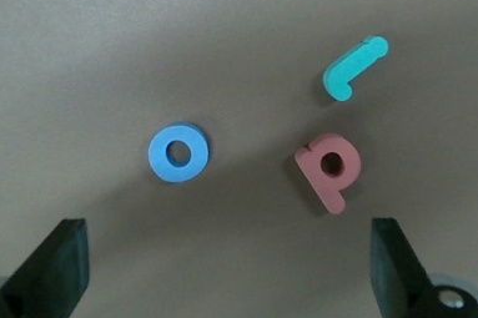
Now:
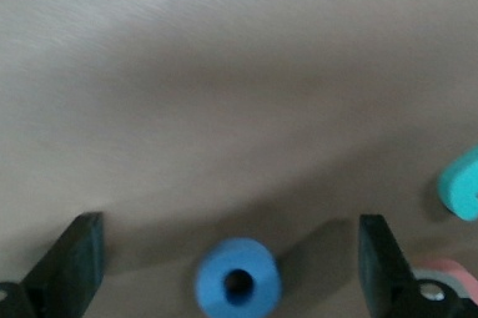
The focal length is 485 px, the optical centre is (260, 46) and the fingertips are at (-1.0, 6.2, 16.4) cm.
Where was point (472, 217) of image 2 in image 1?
[345, 98]
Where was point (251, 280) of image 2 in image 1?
[187, 147]
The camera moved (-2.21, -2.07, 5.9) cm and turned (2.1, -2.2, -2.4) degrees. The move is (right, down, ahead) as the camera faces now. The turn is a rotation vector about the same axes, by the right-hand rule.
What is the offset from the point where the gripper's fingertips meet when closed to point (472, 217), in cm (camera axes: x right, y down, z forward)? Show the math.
Match in image 1: (345, 98)
Lens distortion: small
Without the rotation = (345, 98) rotated by (-2.1, 2.2, 2.4) degrees = (362, 120)
Shift in x = 362 − 472 = -110 px
Pixels from centre = 362 − 260 = 102 px
Depth = (focal length × move right − pixels from centre × move ahead) ÷ shift = (485 × (-2.21) − 102 × 5.9) ÷ (-110) = (-1071.85 − 601.8) ÷ (-110) = -1673.65 ÷ (-110) = 15.2 cm
Right of the camera = (x − centre x) × depth ÷ focal length = (472 − 260) × 15.2 ÷ 485 = 6.6 cm
Down from the camera = (y − centre y) × depth ÷ focal length = (217 − 46) × 15.2 ÷ 485 = 5.4 cm
Offset = (right, down, depth) − fingertips = (6.6, 5.4, 15.2) − (-1.0, 6.2, 16.4) = (7.6, -0.8, -1.2) cm
Would the fingertips close on that exact spot? no
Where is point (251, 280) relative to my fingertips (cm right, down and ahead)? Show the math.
Match in image 1: (187, 147)
Lens distortion: small
Without the rotation = (187, 147) rotated by (-2.1, 2.2, 2.4) degrees = (201, 162)
Shift in y = 162 − 280 = -118 px
Pixels from centre = 162 − 46 = 116 px
Depth = (focal length × move down − pixels from centre × move ahead) ÷ shift = (485 × (-2.07) − 116 × 5.9) ÷ (-118) = (-1003.95 − 684.4) ÷ (-118) = -1688.35 ÷ (-118) = 14.3 cm
Right of the camera = (x − centre x) × depth ÷ focal length = (251 − 260) × 14.3 ÷ 485 = -0.3 cm
Down from the camera = (y − centre y) × depth ÷ focal length = (280 − 46) × 14.3 ÷ 485 = 6.9 cm
Offset = (right, down, depth) − fingertips = (-0.3, 6.9, 14.3) − (-1.0, 6.2, 16.4) = (0.7, 0.7, -2.1) cm
Would the fingertips close on that exact spot? yes
